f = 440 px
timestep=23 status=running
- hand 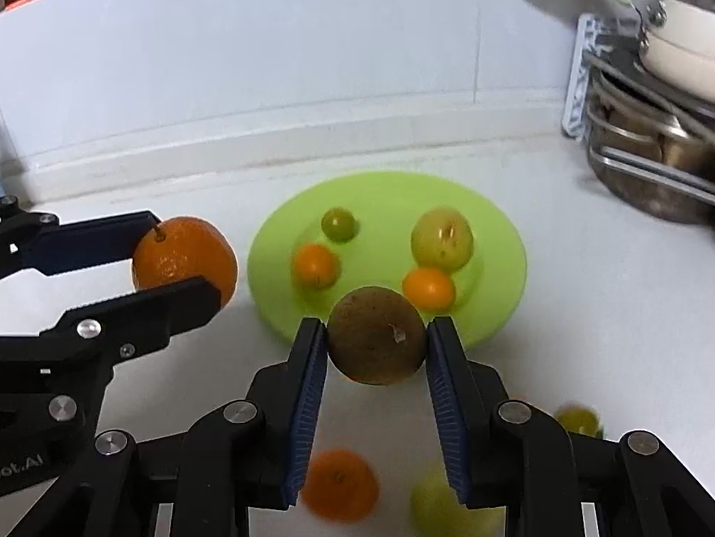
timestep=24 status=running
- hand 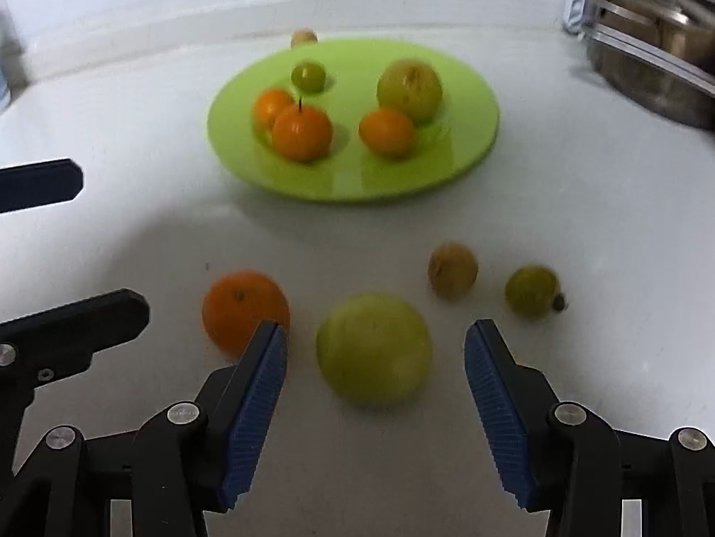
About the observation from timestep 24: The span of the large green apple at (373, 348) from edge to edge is 1.9 in.
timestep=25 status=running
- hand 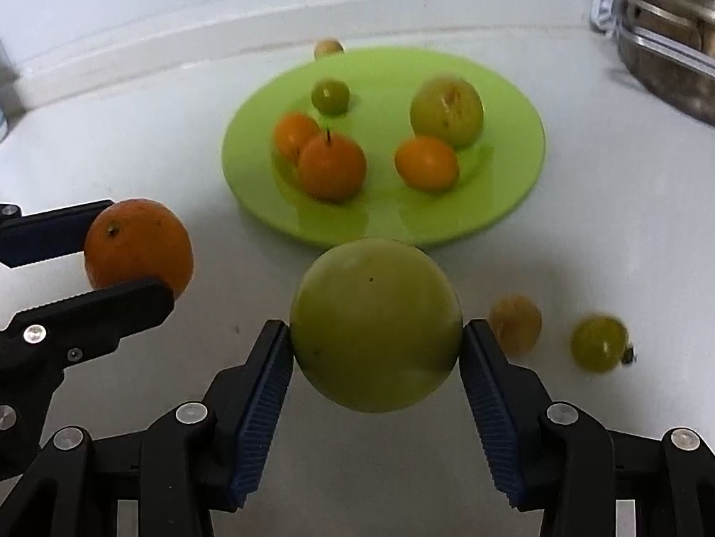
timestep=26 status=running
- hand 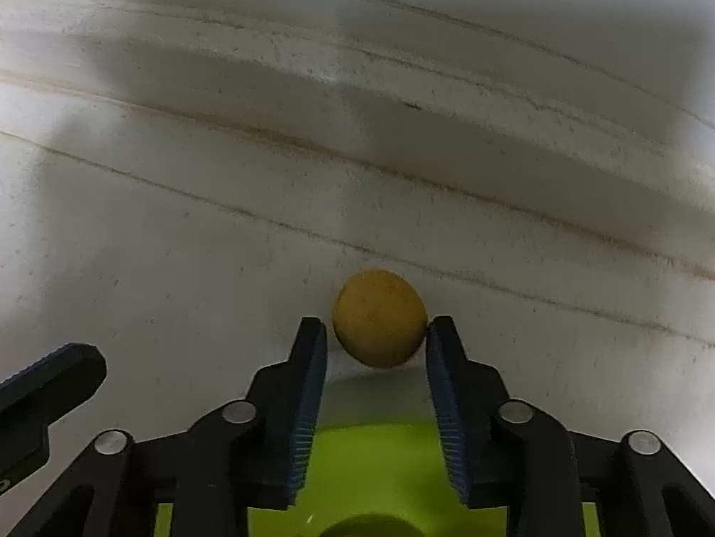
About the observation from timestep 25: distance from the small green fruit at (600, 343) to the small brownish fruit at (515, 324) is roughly 1.6 in
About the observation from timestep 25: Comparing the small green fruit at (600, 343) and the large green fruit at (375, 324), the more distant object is the small green fruit.
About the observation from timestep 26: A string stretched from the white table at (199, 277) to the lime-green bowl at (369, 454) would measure 3.0 in.
